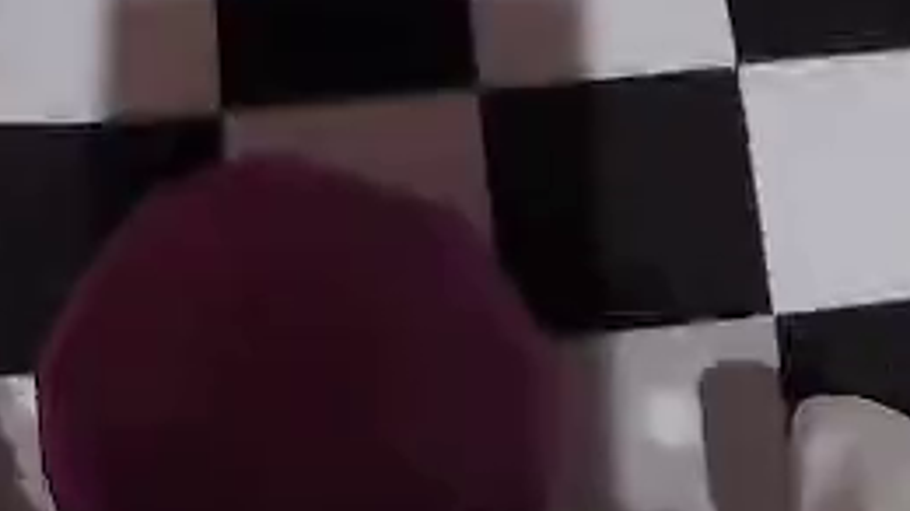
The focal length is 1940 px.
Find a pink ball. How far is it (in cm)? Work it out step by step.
Position in the image: (295, 372)
Edge pixels: (44, 350), (545, 494)
Size in the image = √((545 − 44)² + (494 − 350)²) = 521 px
Physical size ≈ 3.3 cm
Distance from the camera = focal length × physical size ÷ size in the image = 1940 × 3.3 ÷ 521 = 12.3 cm
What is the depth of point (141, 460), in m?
0.112
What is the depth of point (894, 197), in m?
0.150
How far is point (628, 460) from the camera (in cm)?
14.1
